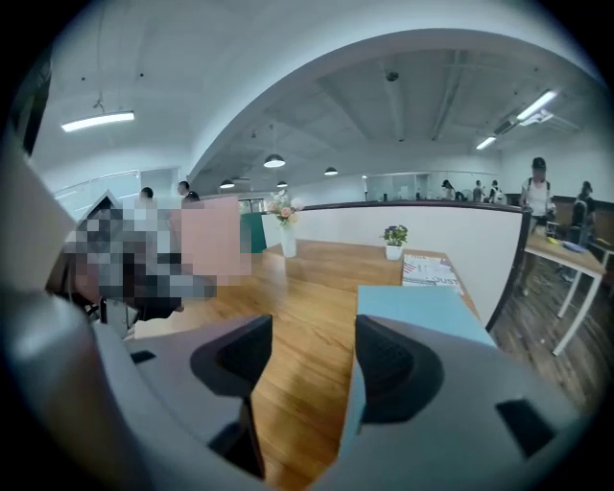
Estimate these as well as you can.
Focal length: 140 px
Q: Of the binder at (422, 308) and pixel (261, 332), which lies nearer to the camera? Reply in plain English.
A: Pixel (261, 332) is in front.
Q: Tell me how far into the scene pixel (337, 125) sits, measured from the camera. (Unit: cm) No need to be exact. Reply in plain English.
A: Depth: 364 centimetres.
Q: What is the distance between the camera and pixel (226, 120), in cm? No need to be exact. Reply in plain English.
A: That's 131 centimetres.
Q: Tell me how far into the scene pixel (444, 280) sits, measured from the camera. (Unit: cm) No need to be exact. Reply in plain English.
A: About 33 centimetres from the camera.
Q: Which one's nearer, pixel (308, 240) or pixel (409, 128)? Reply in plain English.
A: Pixel (308, 240) is nearer.
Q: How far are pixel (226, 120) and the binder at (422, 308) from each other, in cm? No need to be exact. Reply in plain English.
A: About 236 centimetres.
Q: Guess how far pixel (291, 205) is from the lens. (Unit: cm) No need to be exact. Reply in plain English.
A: It's about 64 centimetres away.
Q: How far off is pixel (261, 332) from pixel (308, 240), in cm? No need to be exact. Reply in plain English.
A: Straight line: 94 centimetres.
